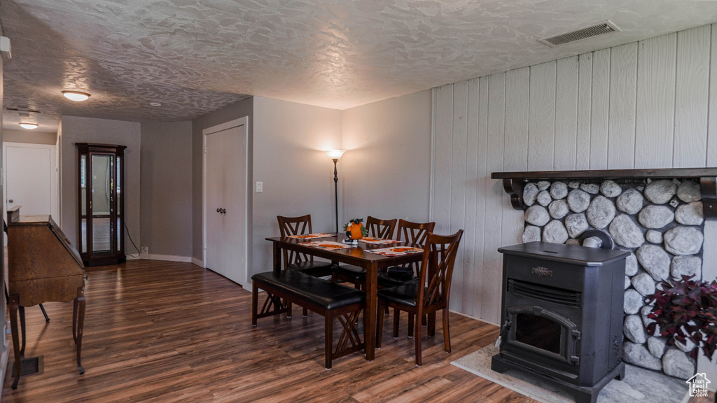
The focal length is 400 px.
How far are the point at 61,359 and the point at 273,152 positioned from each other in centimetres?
268

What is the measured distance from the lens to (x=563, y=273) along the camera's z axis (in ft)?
7.29

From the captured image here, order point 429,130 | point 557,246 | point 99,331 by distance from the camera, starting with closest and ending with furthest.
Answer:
point 557,246
point 99,331
point 429,130

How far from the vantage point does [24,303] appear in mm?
2379

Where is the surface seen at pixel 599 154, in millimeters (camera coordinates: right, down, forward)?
(1702, -334, 2834)

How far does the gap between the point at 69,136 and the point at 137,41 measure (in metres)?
3.97

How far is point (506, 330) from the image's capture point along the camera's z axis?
2.50 meters

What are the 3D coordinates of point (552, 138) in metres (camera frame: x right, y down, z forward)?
(1.49, -0.49, 3.09)

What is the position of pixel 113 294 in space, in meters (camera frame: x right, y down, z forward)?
(-2.59, 0.99, 4.23)

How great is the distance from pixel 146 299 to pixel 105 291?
64cm

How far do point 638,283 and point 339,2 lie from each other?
2538 millimetres

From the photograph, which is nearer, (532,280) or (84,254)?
(532,280)

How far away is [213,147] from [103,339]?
291 cm

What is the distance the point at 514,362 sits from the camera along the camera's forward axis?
8.12 feet

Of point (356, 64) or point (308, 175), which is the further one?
point (308, 175)

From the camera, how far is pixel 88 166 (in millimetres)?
5641

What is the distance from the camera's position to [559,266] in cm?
223

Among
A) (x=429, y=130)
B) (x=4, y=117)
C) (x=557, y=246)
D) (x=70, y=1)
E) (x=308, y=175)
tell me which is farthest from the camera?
(x=4, y=117)

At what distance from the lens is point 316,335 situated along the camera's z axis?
3.18 meters

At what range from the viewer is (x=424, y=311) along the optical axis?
268 centimetres

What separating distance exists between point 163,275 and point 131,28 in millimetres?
3555

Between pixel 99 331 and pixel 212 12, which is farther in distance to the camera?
pixel 99 331

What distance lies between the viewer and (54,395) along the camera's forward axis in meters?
2.22
